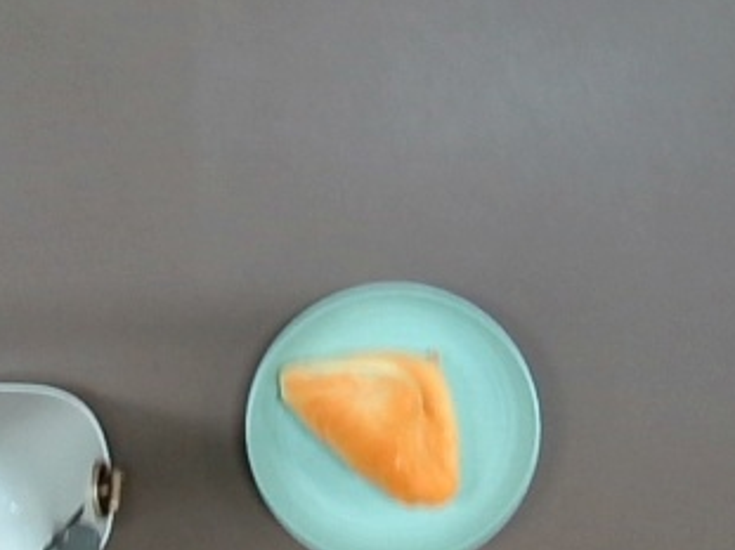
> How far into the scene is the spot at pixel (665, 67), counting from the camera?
Around 62.5 cm.
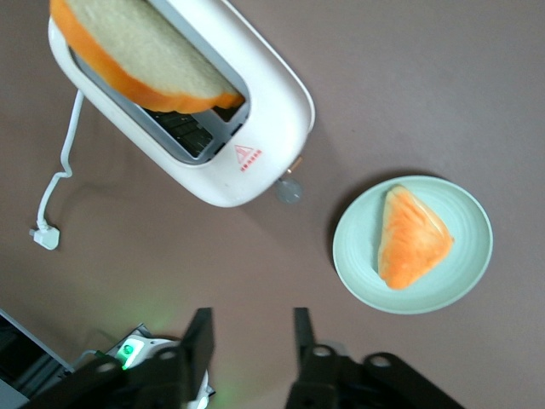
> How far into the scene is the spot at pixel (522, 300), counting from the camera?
Around 46.0 cm.
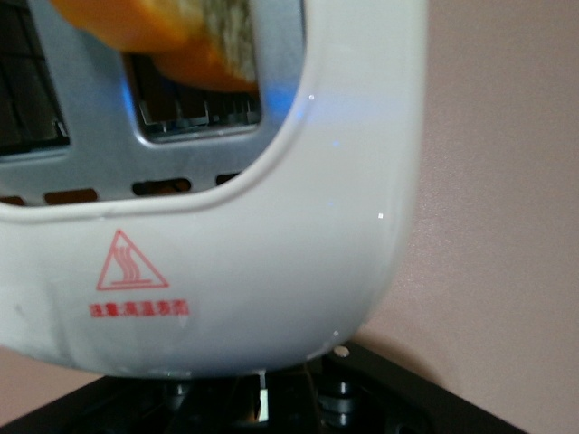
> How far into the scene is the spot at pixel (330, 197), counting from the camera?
Around 6.6 cm.
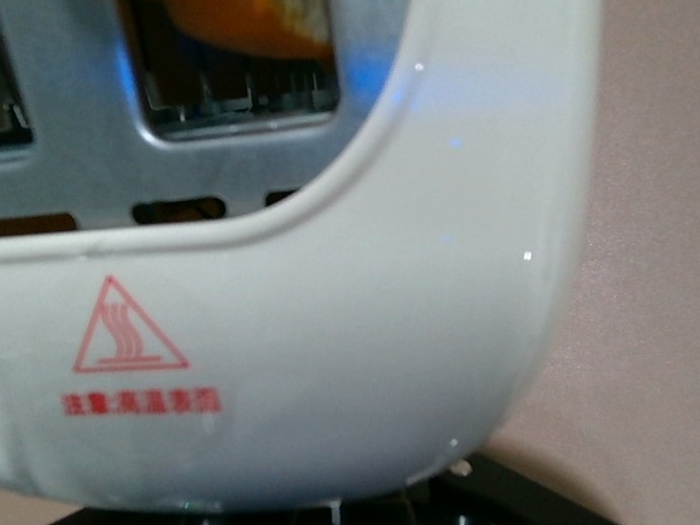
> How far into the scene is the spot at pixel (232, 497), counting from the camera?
Around 8.4 cm.
